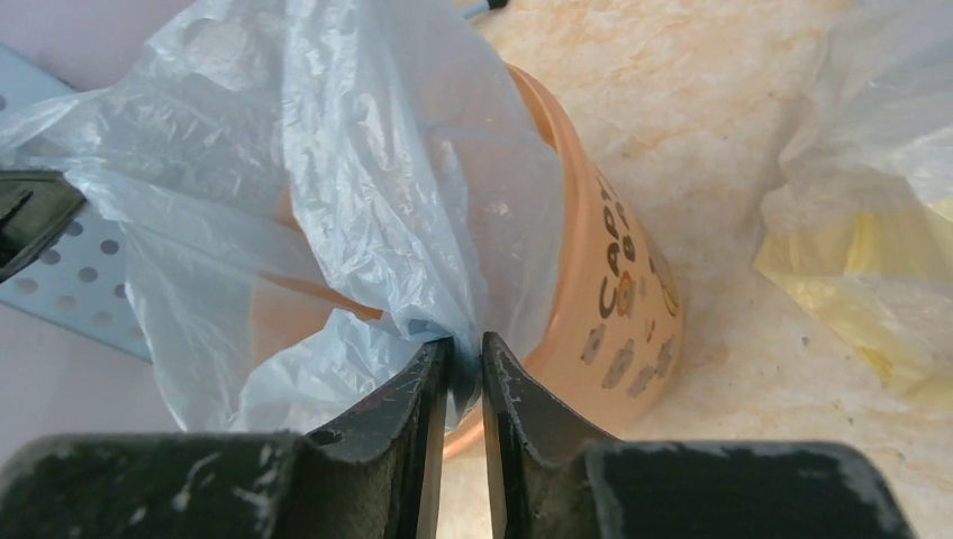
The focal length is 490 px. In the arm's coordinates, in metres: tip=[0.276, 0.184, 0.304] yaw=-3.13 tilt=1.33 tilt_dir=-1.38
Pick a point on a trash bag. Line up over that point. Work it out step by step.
Trash bag: pixel (332, 109)
Spot straight below the gripper: (463, 339)
Gap right in the image ≈ -0.019 m
Gap up in the image ≈ 0.066 m
Image right, in the arm's axes = (cos(yaw), sin(yaw)) = (cos(-3.13), sin(-3.13)) = (-1.000, -0.012)
Image up, in the arm's axes = (-sin(yaw), cos(yaw)) = (0.012, -1.000)
Move = gap right × image right + gap up × image up = -0.019 × (-1.000, -0.012) + 0.066 × (0.012, -1.000) = (0.020, -0.066) m
New position = tip + move = (0.276, 0.184) + (0.020, -0.066) = (0.296, 0.118) m
Length of the move = √(0.020² + (-0.066)²) = 0.069 m
Lined up before moving (within 0.02 m)? 0.069 ≥ 0.02, so no
